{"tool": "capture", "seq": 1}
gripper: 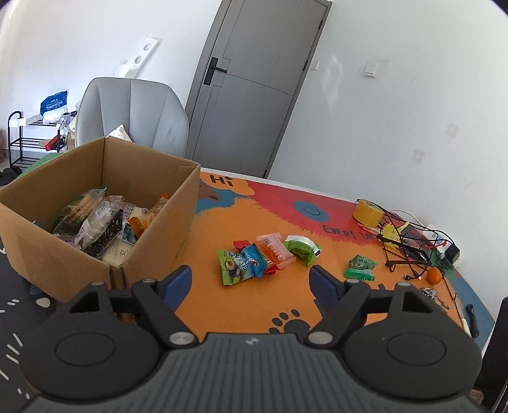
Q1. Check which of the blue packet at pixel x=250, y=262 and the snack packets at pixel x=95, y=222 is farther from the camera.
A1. the blue packet

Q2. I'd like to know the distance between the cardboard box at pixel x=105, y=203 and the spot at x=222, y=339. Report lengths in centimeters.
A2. 19.8 centimetres

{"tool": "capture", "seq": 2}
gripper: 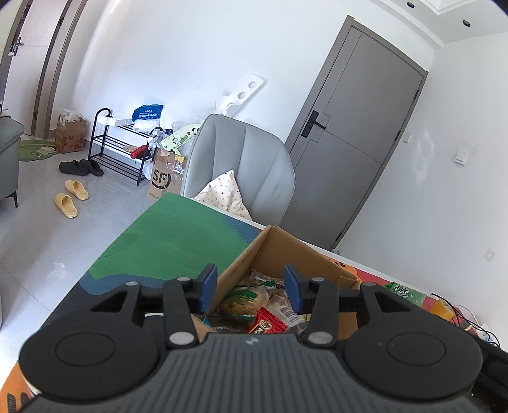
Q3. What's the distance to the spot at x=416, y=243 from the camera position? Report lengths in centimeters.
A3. 111.0 centimetres

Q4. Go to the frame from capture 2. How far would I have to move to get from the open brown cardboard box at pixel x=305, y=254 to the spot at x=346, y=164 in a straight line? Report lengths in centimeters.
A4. 168.7 centimetres

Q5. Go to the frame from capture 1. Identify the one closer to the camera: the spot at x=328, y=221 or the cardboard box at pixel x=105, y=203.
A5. the cardboard box at pixel x=105, y=203

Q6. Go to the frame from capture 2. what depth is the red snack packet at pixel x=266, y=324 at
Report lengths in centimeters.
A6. 21.4 centimetres

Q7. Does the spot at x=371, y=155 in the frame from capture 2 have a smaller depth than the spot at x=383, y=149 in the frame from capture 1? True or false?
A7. false

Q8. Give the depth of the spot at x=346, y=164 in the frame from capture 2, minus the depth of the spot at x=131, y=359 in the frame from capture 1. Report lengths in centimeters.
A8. 173.5 centimetres

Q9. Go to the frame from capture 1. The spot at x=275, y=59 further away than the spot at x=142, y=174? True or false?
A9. true

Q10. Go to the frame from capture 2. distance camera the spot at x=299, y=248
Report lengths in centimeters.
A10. 31.2 centimetres

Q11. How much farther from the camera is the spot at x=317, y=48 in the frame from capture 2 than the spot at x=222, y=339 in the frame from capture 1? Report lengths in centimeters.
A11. 136.3 centimetres

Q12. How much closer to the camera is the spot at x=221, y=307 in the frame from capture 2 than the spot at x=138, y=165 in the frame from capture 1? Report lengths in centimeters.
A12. 3.8 centimetres

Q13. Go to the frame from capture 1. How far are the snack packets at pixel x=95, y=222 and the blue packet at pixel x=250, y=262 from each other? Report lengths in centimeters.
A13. 17.5 centimetres

